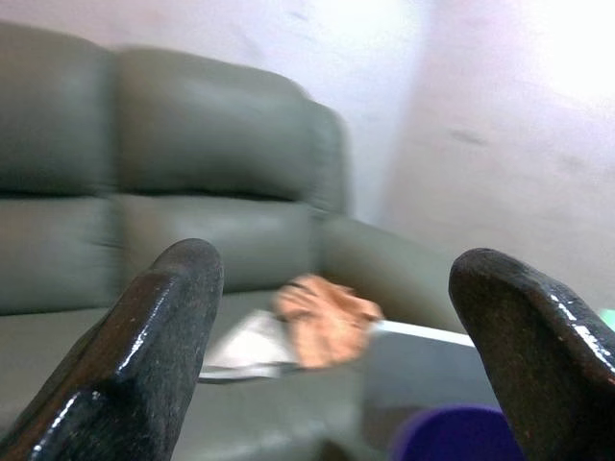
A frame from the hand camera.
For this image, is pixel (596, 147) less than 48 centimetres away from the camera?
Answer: no
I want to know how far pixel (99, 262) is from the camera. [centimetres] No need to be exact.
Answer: around 83 centimetres
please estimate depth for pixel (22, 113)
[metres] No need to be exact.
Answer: around 0.77 metres
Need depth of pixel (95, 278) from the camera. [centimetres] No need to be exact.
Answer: around 82 centimetres
